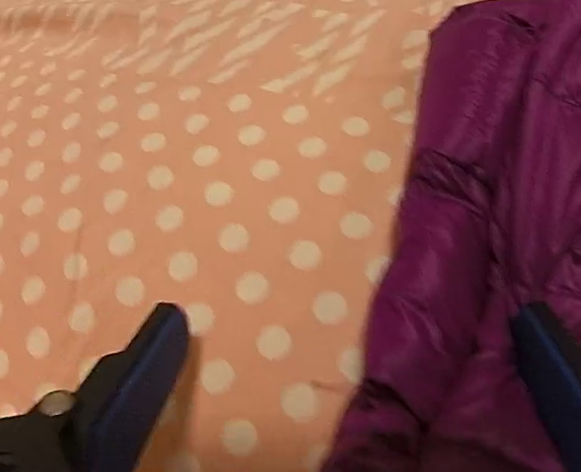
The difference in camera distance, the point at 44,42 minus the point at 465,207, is 0.100 metres.
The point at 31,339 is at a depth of 0.136 metres.
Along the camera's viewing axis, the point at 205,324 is 0.135 metres out.
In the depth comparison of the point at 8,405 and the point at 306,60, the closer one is the point at 8,405.
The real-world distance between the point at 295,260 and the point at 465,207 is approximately 0.054 metres.
